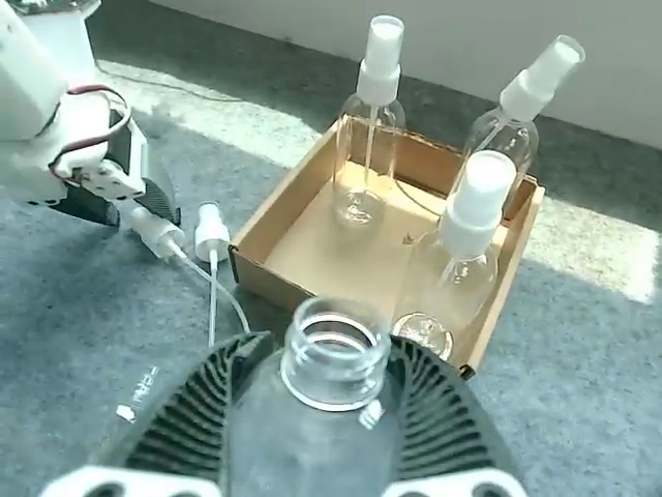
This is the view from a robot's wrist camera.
Question: camera-to-point (527, 91) minus camera-to-point (412, 411)?
Answer: Point (527, 91) is 14.6 centimetres farther back.

Question: If I'm looking through this camera, how far away is point (156, 295)?
Answer: Somewhere near 29.5 centimetres.

Question: What's the depth of point (226, 222) in this frame?
Answer: Point (226, 222) sits about 33.3 centimetres away.

Question: distance camera point (212, 225)
Answer: That's 30.9 centimetres.

Question: What is the depth value of point (53, 291)?
Answer: Close to 29.1 centimetres.

